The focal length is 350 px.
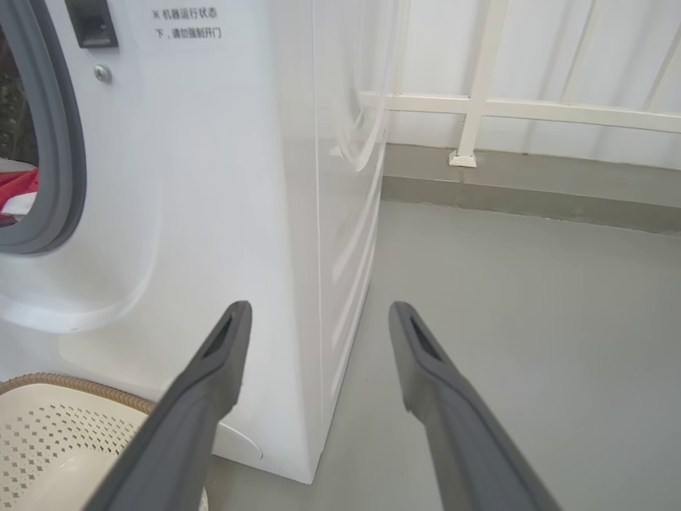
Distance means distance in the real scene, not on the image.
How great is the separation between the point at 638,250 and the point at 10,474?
120.5 centimetres

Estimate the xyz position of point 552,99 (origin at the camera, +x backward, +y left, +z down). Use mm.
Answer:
(-932, -549, -405)

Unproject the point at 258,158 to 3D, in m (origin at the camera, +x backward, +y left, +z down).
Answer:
(-0.148, 0.036, -0.042)

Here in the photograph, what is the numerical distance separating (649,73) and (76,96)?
46.41 inches

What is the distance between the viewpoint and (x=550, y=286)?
724mm

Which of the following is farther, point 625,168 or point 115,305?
point 625,168

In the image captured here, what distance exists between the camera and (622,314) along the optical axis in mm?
671

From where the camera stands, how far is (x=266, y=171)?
0.151m

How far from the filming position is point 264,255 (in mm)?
181

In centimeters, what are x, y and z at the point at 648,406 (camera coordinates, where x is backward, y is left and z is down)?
(-52.3, -44.6, 21.9)

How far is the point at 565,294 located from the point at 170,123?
0.770 m

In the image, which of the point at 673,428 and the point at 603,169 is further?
the point at 603,169

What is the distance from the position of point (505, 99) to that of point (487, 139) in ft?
0.552

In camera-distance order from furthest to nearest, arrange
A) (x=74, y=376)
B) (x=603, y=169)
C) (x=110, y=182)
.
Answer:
(x=603, y=169)
(x=74, y=376)
(x=110, y=182)

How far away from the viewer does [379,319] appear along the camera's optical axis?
0.630 metres

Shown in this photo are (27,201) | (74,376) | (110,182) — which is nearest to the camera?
(110,182)

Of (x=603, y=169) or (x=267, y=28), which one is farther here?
(x=603, y=169)

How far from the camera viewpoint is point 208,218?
0.576 ft

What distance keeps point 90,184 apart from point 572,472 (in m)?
0.600

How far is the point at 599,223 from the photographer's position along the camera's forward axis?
2.978 feet

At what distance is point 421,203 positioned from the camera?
3.141 ft

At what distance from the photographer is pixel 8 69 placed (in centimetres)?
41.8

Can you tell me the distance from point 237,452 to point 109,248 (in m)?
0.260
